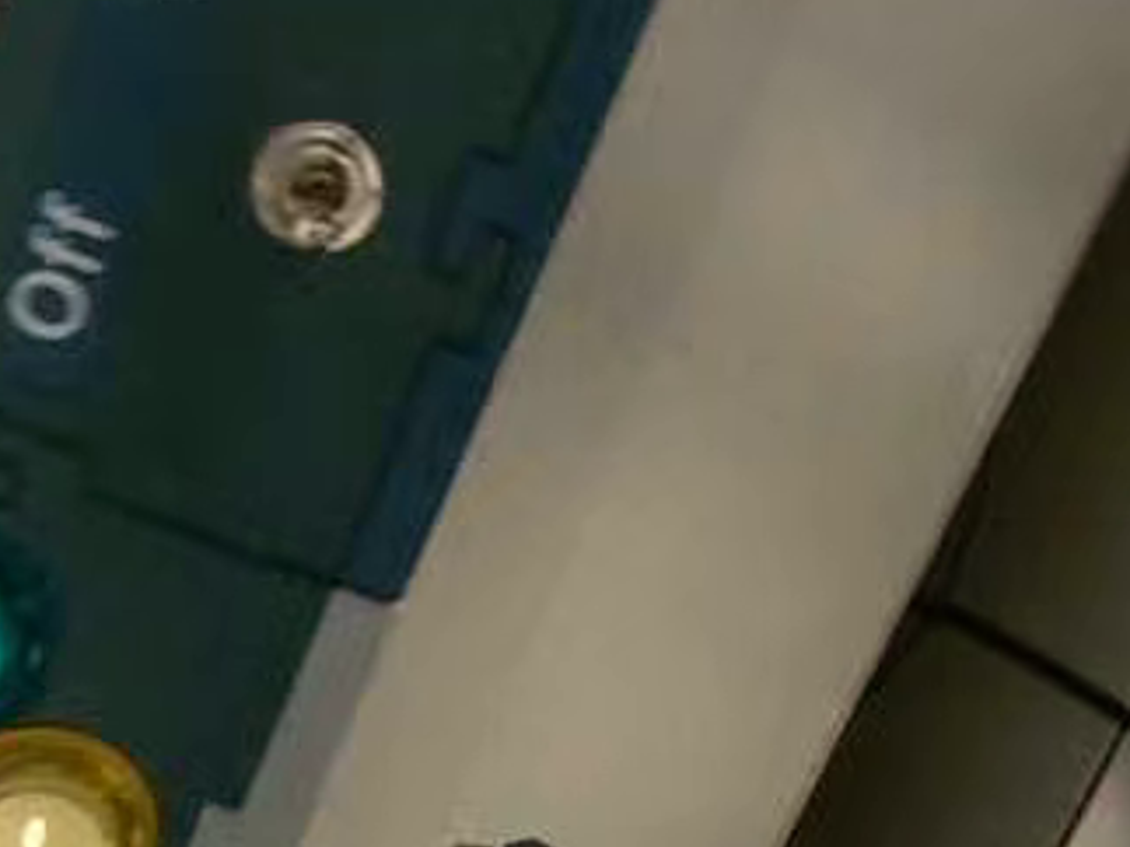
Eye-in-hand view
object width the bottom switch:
18 mm
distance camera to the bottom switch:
201 mm
